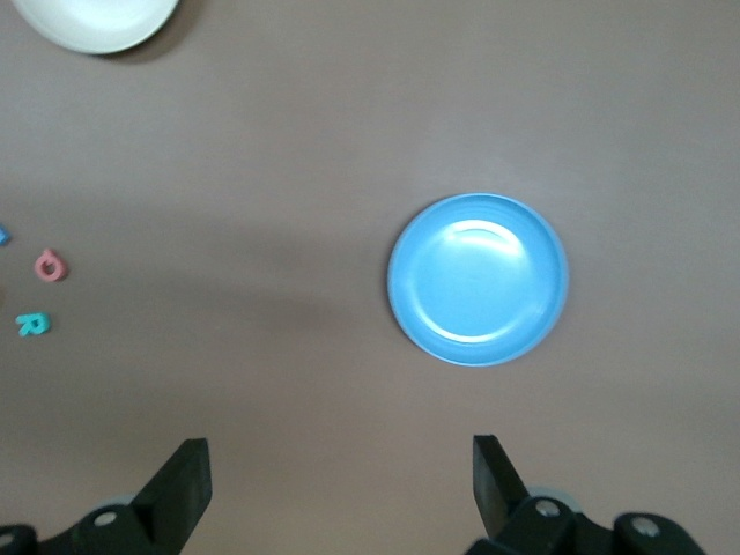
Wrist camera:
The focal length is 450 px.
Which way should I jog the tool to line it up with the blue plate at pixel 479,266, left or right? Right.
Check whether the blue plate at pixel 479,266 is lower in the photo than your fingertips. No.
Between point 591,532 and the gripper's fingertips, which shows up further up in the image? The gripper's fingertips.
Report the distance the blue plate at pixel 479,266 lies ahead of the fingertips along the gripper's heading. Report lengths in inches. 14.1 inches.
